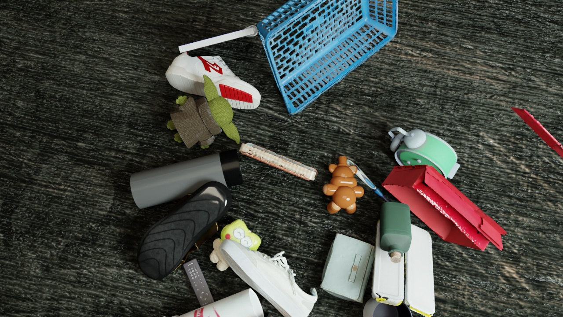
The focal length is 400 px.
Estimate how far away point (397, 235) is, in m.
0.81
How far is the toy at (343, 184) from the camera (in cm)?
92.6
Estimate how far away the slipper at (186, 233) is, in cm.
88.8
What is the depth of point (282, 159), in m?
0.91
